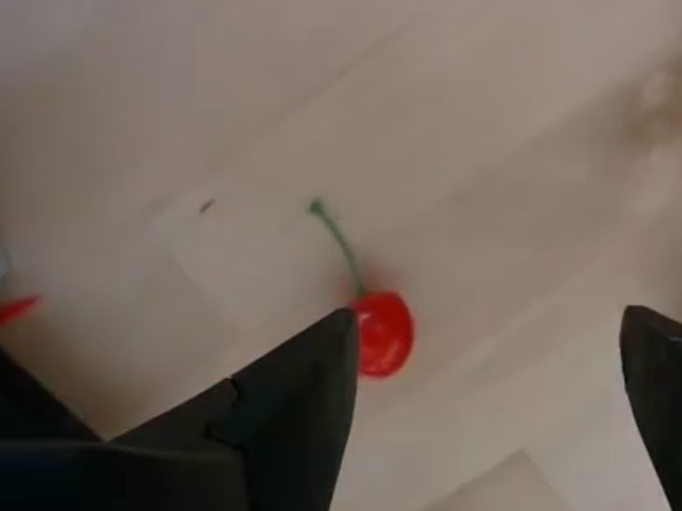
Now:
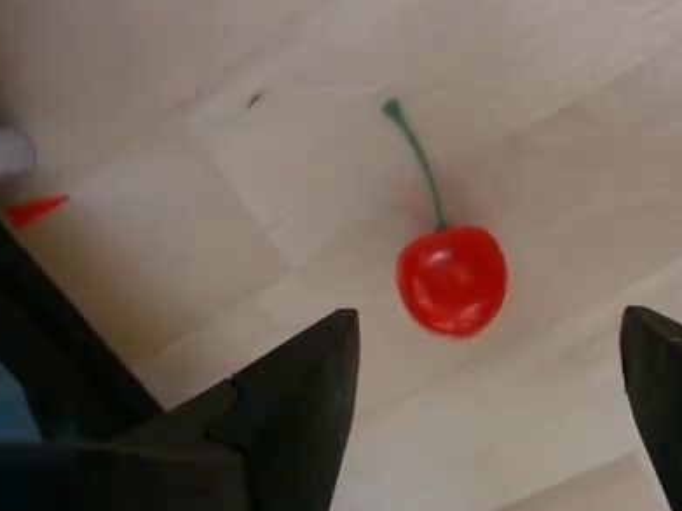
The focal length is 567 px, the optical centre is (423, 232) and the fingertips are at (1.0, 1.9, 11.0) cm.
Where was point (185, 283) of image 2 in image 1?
[148, 359]
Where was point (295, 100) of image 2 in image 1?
[240, 205]
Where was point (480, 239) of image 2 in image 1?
[392, 300]
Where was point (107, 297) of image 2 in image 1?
[77, 378]
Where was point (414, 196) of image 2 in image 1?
[338, 271]
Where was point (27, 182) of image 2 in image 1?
[2, 287]
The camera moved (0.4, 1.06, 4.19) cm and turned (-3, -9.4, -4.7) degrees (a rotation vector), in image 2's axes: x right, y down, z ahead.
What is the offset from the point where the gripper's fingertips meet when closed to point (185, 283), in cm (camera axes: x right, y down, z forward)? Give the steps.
Same point in image 1: (148, 359)
Lens distortion: small
With the camera's turn undone = (148, 359) rotated by (3, 9.4, 4.7) degrees = (250, 304)
Shift in x = 250 - 185 = 65 px
Pixels from centre = 250 - 423 = -173 px
Depth = (focal length * move right - pixels from centre * move ahead) / shift = (567 * 0.4 - (-173) * 4.19) / 65 = (226.8 - (-724.87)) / 65 = 951.67 / 65 = 14.6 cm
Right of the camera = (x - centre x) * depth / focal length = (185 - 423) * 14.6 / 567 = -6.1 cm
Down from the camera = (y - centre y) * depth / focal length = (283 - 232) * 14.6 / 567 = 1.3 cm
From the fingertips = (right, down, depth) - fingertips = (-6.1, 1.3, 14.6) - (1.0, 1.9, 11.0) = (-7.1, -0.6, 3.6) cm
Between the fingers? no
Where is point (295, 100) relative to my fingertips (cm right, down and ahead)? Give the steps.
Same point in image 1: (240, 205)
Lens distortion: small
With the camera's turn undone = (240, 205) rotated by (3, 9.4, 4.7) degrees = (342, 166)
Shift in y = 166 - 100 = 66 px
Pixels from centre = 166 - 232 = -66 px
Depth = (focal length * move down - pixels from centre * move ahead) / shift = (567 * 1.06 - (-66) * 4.19) / 66 = (601.02 - (-276.54)) / 66 = 877.56 / 66 = 13.3 cm
Right of the camera = (x - centre x) * depth / focal length = (295 - 423) * 13.3 / 567 = -3.0 cm
Down from the camera = (y - centre y) * depth / focal length = (100 - 232) * 13.3 / 567 = -3.1 cm
From the fingertips = (right, down, depth) - fingertips = (-3.0, -3.1, 13.3) - (1.0, 1.9, 11.0) = (-4.0, -5.0, 2.3) cm
Between the fingers? no
